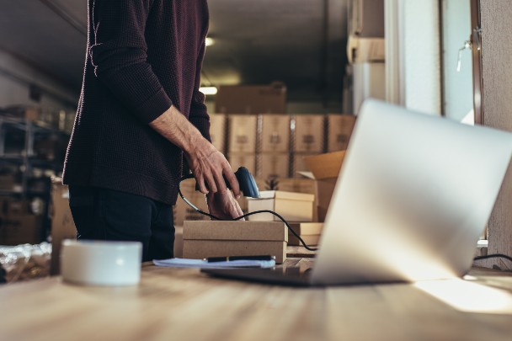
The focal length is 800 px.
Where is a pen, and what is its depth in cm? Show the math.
Pixel: (239, 258)
Endpoints: (205, 259), (274, 257)
Apparent size = √((274 − 205)² + (259 − 257)²) = 69 px
Physical size ≈ 13.8 cm
Depth = focal length × physical size ÷ apparent size = 800 × 13.8 ÷ 69 = 160.0 cm
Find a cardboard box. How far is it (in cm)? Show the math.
Pixel: (234, 239)
Endpoints: (184, 239), (287, 239)
Apparent size = 287 − 184 = 103 px
Physical size ≈ 21.7 cm
Depth = focal length × physical size ÷ apparent size = 800 × 21.7 ÷ 103 = 168.5 cm
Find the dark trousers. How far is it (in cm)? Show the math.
Pixel: (123, 220)
Endpoints: (69, 200), (173, 237)
Apparent size = √((173 − 69)² + (237 − 200)²) = 110 px
Physical size ≈ 25.7 cm
Depth = focal length × physical size ÷ apparent size = 800 × 25.7 ÷ 110 = 186.9 cm
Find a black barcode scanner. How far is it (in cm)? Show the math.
Pixel: (242, 180)
Endpoints: (183, 177), (257, 185)
Apparent size = √((257 − 183)² + (185 − 177)²) = 74 px
Physical size ≈ 17.5 cm
Depth = focal length × physical size ÷ apparent size = 800 × 17.5 ÷ 74 = 189.2 cm
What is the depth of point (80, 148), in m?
1.88
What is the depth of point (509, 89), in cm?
172.1
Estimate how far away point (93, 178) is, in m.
1.83
